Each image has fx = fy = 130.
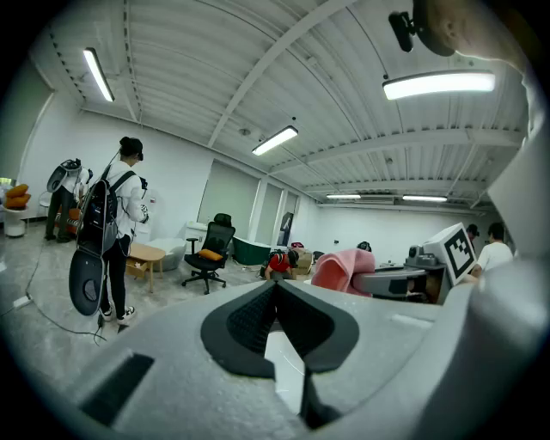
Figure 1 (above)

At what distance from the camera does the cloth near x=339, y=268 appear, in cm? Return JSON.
{"answer_cm": 15}
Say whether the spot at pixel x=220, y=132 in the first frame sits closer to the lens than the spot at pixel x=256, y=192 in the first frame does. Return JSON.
{"answer": true}
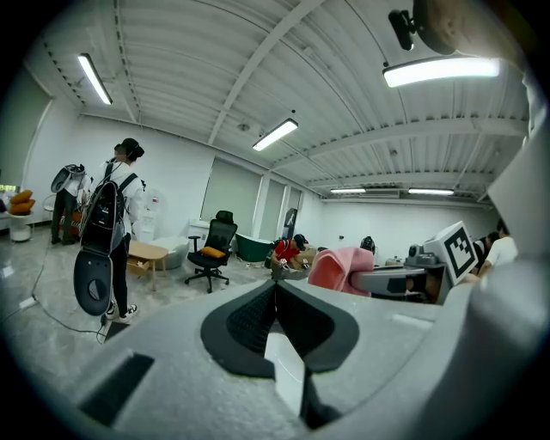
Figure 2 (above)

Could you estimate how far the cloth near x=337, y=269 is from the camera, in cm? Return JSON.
{"answer_cm": 15}
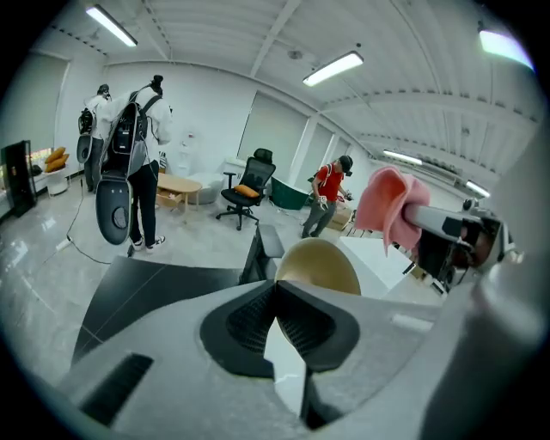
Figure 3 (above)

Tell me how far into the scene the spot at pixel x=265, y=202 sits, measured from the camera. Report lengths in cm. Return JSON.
{"answer_cm": 323}
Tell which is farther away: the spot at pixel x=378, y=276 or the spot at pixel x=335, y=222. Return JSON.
{"answer": "spot at pixel x=335, y=222"}
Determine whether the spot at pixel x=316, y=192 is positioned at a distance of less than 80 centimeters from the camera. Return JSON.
{"answer": false}
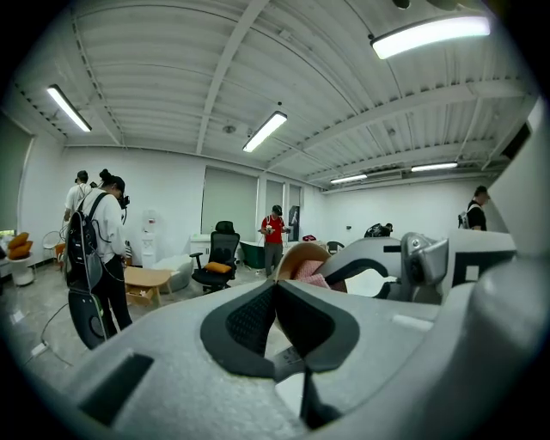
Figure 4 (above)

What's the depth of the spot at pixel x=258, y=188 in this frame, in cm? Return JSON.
{"answer_cm": 380}
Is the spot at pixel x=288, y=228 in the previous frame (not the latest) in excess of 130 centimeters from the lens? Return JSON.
{"answer": true}
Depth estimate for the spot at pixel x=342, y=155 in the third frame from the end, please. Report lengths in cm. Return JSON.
{"answer_cm": 257}
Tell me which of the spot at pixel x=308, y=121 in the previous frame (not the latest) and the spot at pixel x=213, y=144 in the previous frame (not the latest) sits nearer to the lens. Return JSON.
{"answer": "spot at pixel x=213, y=144 in the previous frame (not the latest)"}
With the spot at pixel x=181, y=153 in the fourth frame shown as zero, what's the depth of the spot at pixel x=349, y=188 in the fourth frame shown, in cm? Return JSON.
{"answer_cm": 190}
